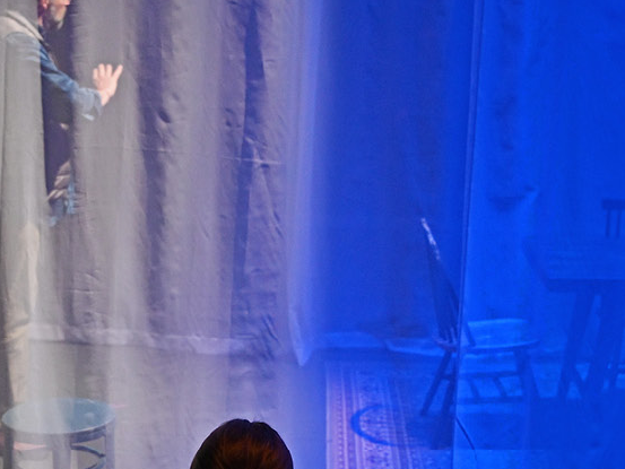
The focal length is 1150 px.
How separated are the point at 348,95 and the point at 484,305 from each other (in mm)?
635

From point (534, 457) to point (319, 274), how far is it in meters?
0.74

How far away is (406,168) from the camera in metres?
2.83

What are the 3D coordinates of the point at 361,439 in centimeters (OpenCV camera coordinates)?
(13, 53, 293)

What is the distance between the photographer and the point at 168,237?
285cm

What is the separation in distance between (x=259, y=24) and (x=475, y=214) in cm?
71

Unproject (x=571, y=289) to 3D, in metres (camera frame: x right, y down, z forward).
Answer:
(0.66, 0.14, 2.88)

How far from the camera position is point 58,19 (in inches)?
110

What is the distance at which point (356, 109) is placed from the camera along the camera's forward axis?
9.25ft

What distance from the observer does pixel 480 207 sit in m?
2.88

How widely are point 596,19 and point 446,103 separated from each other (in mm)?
423

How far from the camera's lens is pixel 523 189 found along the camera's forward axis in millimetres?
2862

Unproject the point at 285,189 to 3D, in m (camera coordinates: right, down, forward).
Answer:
(-0.07, -0.11, 2.82)

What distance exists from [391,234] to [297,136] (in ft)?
1.10

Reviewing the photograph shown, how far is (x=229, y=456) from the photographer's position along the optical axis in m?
1.47

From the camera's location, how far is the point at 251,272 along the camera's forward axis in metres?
2.85

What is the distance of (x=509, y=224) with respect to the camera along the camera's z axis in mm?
2875

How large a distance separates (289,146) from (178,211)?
319 mm
